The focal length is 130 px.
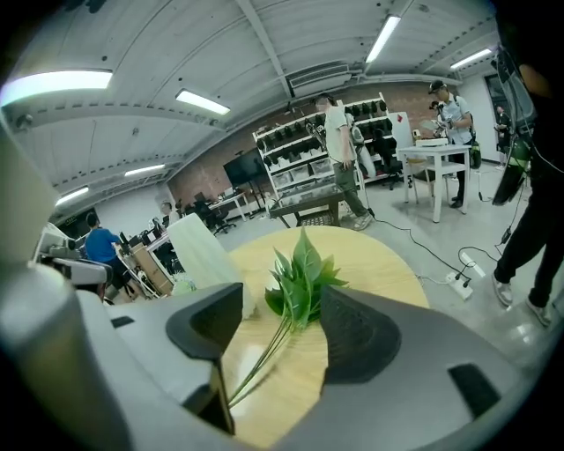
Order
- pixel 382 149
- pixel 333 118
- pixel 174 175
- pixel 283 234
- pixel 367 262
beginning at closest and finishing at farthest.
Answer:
pixel 367 262 < pixel 283 234 < pixel 333 118 < pixel 382 149 < pixel 174 175

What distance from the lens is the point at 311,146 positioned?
8.670ft

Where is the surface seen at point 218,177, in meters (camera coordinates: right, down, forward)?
(-2.009, -1.437, 3.952)

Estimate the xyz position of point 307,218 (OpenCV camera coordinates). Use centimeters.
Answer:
(32.6, -4.7, 155.1)

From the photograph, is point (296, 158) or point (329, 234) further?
point (296, 158)

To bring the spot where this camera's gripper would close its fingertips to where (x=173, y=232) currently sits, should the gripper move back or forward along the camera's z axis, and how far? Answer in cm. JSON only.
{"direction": "forward", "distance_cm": 4.5}

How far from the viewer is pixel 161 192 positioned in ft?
13.508

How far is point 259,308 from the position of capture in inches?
9.33

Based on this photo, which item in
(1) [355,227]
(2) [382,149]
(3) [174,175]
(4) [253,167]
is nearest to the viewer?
(1) [355,227]

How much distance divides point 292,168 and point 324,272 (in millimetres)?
3030

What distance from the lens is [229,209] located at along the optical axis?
4269 millimetres

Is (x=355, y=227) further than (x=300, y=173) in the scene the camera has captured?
No

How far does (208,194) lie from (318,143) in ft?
12.470

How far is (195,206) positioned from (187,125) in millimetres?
2226

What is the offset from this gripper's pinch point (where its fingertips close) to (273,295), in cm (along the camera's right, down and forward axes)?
(-0.5, 8.0, 11.5)

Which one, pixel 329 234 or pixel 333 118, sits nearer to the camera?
pixel 329 234

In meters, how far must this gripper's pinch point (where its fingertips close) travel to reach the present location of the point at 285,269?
0.095

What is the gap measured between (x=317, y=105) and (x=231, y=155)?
10.147 feet

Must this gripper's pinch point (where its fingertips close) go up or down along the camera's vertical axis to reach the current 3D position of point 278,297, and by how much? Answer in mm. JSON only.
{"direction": "down", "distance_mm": 82}

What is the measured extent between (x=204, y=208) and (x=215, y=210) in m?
0.621

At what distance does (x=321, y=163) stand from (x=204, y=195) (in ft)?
12.878

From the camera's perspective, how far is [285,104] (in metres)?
2.750

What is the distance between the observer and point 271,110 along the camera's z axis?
2859 millimetres

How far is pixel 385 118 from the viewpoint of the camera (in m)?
1.923

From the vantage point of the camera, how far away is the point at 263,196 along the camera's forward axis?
372.9 centimetres

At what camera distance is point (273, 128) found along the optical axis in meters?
2.735

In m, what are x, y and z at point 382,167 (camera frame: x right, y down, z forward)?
(2.112, -1.127, 2.258)
